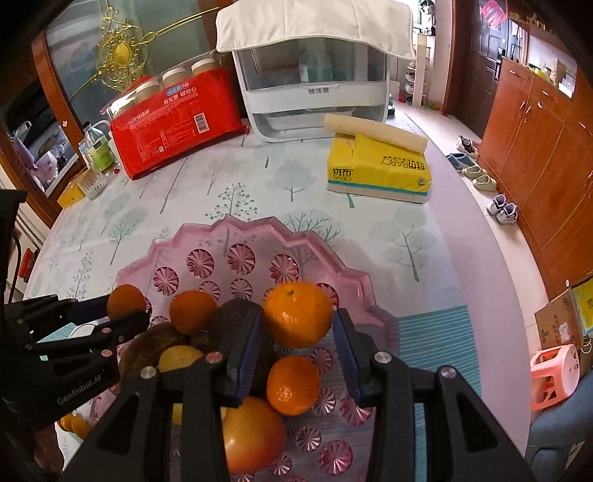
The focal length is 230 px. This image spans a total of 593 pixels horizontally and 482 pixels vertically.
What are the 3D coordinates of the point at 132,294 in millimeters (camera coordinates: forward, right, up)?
(145, -133, -32)

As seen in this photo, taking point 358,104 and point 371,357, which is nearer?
point 371,357

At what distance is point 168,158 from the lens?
39.9 centimetres

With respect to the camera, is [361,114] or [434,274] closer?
[434,274]

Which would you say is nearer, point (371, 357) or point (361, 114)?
point (371, 357)

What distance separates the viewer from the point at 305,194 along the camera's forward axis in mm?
301

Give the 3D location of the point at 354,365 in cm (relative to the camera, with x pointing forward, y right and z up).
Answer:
(7.7, 2.2, -4.2)

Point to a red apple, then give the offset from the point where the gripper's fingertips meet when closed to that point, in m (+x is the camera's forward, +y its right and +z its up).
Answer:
(252, 438), offset (-0.026, -0.028, -0.075)

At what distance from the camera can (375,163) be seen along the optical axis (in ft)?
0.806

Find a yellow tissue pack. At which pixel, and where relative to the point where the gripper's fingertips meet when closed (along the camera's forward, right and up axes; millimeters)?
(378, 167), offset (115, 96, 142)

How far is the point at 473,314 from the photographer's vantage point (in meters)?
0.183

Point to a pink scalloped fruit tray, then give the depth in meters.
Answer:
(259, 230), 0.190 meters

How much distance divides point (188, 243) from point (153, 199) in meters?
0.244

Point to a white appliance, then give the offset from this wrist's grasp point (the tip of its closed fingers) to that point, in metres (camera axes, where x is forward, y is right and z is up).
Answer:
(315, 74), offset (0.145, 0.028, 0.322)

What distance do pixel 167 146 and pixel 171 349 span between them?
1.365 feet

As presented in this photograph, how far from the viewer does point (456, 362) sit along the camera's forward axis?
162mm

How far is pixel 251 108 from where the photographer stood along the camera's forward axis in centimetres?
31.6

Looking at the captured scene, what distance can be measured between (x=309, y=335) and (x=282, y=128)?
379mm

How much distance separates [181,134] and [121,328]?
410mm

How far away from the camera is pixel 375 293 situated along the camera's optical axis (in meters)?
0.214

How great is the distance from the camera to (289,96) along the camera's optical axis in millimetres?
291
